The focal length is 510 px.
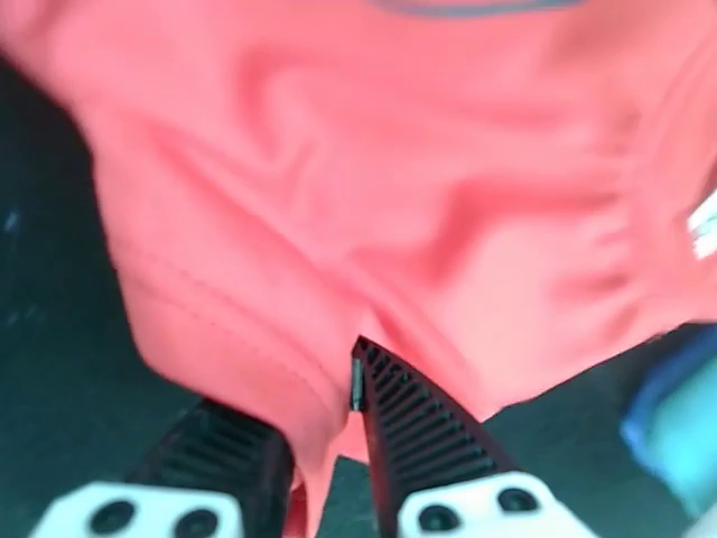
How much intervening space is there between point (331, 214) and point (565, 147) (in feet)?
0.241

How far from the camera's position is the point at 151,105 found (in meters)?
0.135

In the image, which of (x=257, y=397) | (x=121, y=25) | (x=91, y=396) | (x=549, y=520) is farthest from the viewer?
(x=91, y=396)

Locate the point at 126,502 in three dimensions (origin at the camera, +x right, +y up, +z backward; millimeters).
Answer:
(-33, -35, -75)

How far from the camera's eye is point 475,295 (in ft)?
0.522

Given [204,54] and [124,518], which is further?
[204,54]

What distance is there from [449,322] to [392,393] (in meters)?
0.059

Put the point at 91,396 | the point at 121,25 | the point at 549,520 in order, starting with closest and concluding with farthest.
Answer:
the point at 549,520 < the point at 121,25 < the point at 91,396

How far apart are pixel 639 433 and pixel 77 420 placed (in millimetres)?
201

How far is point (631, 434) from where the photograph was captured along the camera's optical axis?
0.616 ft

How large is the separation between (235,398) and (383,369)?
3.3cm

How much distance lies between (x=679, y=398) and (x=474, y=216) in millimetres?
95

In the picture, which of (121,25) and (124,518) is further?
(121,25)

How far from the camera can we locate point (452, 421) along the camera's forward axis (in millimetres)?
96

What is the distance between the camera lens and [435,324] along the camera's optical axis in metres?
0.159

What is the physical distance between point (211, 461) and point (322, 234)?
0.078m

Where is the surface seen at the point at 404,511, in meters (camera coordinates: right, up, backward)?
(0.008, -0.037, -0.075)

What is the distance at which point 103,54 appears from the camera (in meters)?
0.131

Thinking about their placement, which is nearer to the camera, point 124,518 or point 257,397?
point 124,518

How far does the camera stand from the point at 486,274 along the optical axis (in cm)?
15.8

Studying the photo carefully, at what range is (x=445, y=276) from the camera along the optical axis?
0.157 meters

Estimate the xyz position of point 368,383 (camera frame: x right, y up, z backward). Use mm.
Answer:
(3, -27, -110)

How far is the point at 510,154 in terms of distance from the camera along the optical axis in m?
0.153
